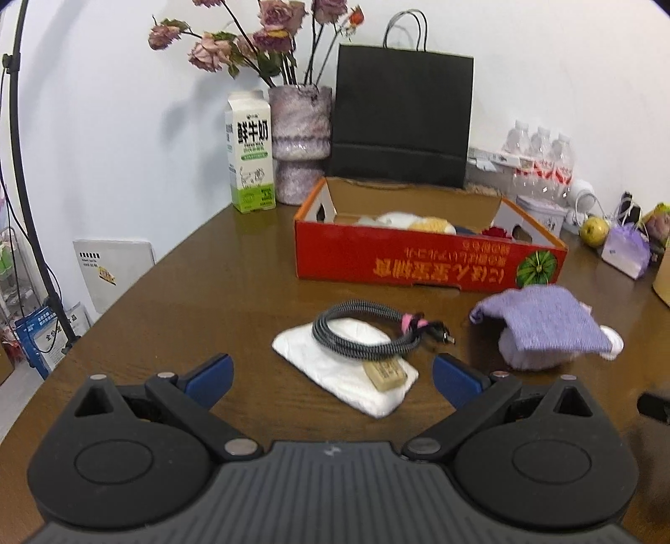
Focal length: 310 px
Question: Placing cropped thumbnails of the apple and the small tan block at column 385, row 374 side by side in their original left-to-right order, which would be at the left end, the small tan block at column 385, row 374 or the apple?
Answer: the small tan block

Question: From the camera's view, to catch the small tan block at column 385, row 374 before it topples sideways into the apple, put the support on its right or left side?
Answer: right

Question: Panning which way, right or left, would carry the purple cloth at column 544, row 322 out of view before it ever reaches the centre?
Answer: left

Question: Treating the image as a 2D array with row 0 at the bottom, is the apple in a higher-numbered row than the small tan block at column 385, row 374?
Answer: yes

